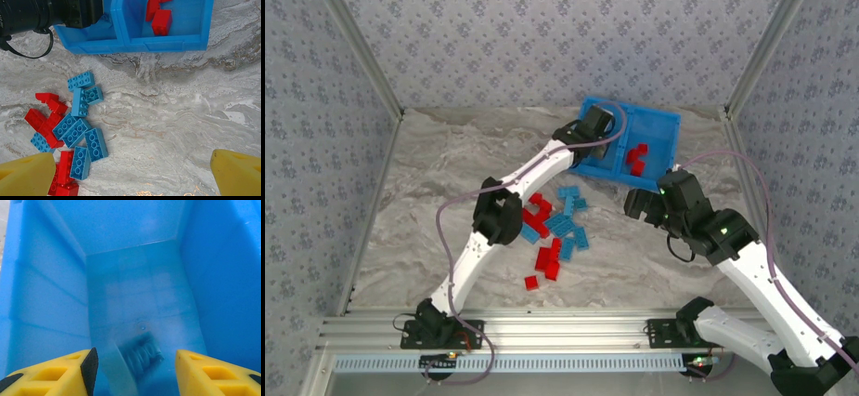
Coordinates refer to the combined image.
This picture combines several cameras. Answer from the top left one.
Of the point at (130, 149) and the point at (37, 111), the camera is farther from the point at (37, 111).
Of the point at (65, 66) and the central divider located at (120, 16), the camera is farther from the point at (65, 66).
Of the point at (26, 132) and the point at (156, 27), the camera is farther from the point at (26, 132).
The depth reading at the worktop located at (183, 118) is 12 in.
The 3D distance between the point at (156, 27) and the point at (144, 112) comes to 7 in.
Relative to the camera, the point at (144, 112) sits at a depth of 13 in.
